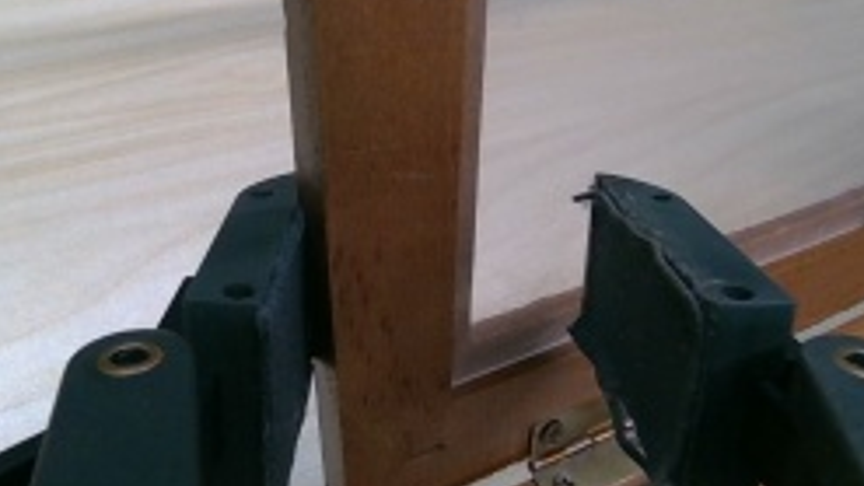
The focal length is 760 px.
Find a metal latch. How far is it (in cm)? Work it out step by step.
Pixel: (578, 463)
Opposite edges: (533, 477), (614, 436)
Apparent span = √((614 − 533)² + (477 − 436)²) = 91 px
Physical span ≈ 1.4 cm
Depth = focal length × physical span / apparent span = 760 × 1.4 / 91 = 11.7 cm
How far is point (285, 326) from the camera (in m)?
0.08
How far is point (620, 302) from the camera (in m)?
0.09
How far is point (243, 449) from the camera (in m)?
0.07
